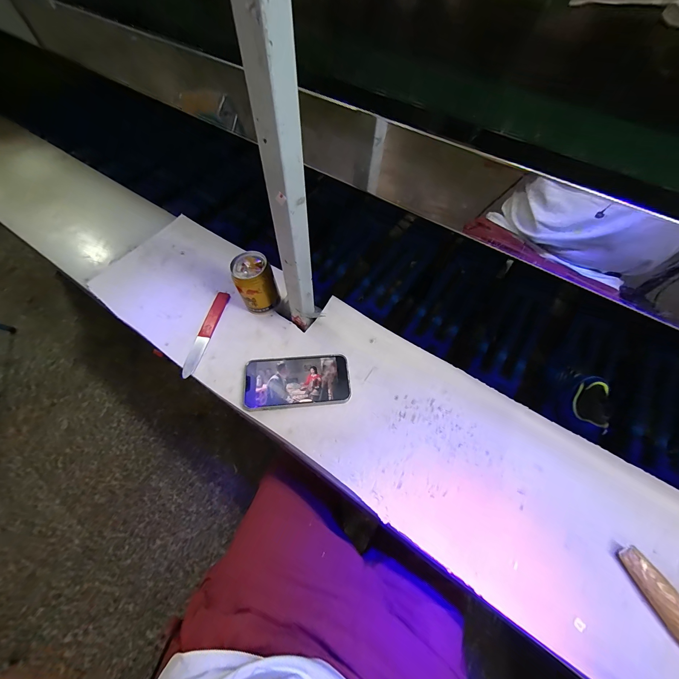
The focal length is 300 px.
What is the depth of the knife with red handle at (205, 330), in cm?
52.4
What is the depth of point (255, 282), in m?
0.489
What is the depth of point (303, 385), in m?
0.473
